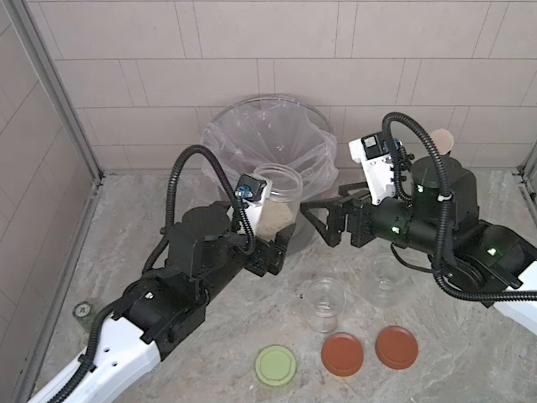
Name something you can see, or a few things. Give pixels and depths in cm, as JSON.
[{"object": "green jar lid", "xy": [274, 365], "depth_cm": 87.8}, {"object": "red lidded rice jar", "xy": [325, 300], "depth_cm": 97.8}]
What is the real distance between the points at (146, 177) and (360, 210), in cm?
80.2
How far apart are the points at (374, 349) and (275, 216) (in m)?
0.374
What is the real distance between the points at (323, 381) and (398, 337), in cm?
18.0
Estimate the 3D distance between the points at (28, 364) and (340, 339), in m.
0.637
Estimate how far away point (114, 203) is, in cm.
115.2
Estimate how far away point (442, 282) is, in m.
0.515
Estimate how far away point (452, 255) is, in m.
0.513
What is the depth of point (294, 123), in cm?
99.2
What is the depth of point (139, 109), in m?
1.112
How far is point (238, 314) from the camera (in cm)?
95.5
